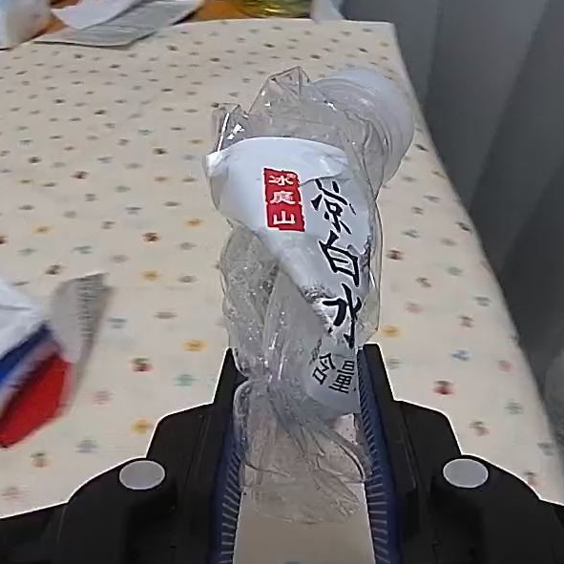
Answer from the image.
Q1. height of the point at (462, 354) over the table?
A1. 0.0 cm.

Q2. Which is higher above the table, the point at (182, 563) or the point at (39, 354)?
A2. The point at (182, 563).

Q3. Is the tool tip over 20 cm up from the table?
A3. Nope.

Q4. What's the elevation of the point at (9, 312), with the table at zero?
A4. 3.8 cm.

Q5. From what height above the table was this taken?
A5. 20.5 cm.

